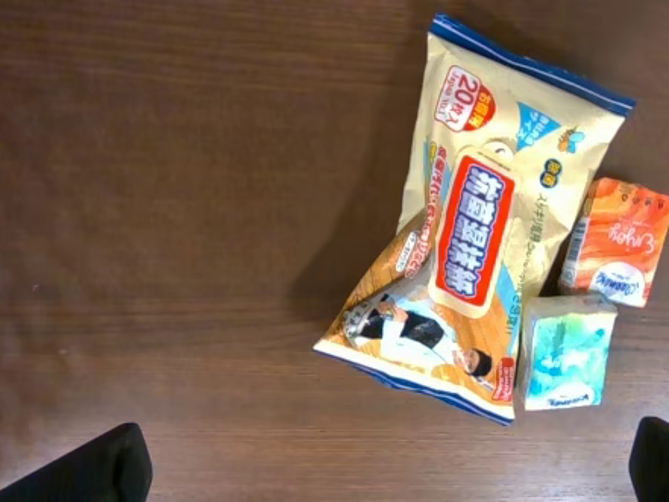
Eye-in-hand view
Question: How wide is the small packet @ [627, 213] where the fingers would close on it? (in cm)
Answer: 5.6 cm

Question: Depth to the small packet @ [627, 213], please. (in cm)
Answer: 31.3 cm

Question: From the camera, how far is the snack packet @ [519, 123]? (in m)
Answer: 0.300 m

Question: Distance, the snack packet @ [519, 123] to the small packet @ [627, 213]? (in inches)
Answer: 3.6 in

